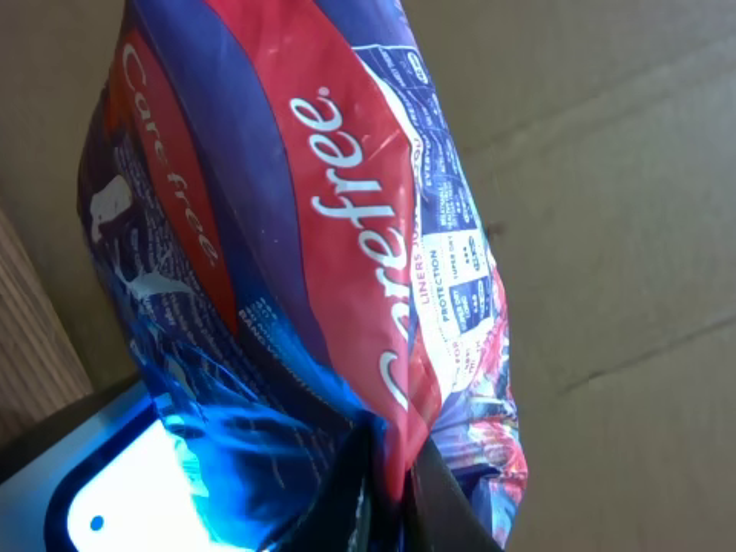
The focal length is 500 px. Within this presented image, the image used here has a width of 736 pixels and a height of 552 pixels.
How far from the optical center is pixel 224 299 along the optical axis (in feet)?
0.312

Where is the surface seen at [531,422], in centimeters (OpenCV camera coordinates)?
(9.1, 8.2, 27.4)

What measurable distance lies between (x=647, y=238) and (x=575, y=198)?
1.80 inches

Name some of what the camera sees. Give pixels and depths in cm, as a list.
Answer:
- pack [301, 261]: 8.5 cm
- blue-white glow [117, 483]: 15.1 cm

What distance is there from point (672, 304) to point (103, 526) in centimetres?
27.9

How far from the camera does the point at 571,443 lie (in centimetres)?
27.4

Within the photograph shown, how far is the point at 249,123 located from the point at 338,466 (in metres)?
0.060

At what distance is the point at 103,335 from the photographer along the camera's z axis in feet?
0.901

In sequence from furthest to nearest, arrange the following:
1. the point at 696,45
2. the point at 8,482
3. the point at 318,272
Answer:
the point at 696,45, the point at 8,482, the point at 318,272

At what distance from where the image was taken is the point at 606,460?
0.897ft

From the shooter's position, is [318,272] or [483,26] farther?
[483,26]

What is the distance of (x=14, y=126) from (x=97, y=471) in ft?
0.706

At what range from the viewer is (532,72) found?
0.263 metres

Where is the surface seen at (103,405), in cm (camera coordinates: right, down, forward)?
(-8.5, 4.2, 16.2)

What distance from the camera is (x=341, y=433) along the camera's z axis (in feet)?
0.290

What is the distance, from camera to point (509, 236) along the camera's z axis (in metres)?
0.269

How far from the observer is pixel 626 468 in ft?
0.896

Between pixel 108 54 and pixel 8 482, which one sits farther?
pixel 108 54
